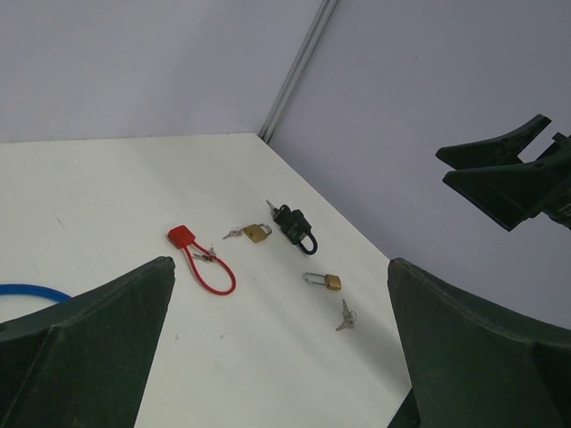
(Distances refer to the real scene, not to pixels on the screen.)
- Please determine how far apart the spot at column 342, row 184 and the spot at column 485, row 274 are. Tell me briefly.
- Close to 0.393 m.
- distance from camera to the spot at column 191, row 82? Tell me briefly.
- About 0.733 m.
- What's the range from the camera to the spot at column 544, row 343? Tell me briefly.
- It's 0.062 m away.
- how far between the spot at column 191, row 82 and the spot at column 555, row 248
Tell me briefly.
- 0.798 m
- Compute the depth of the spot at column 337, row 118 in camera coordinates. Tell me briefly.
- Its depth is about 0.900 m.
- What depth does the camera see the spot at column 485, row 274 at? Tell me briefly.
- 0.762 m.
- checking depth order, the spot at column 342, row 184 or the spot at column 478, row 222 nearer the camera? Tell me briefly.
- The spot at column 478, row 222 is the nearer one.
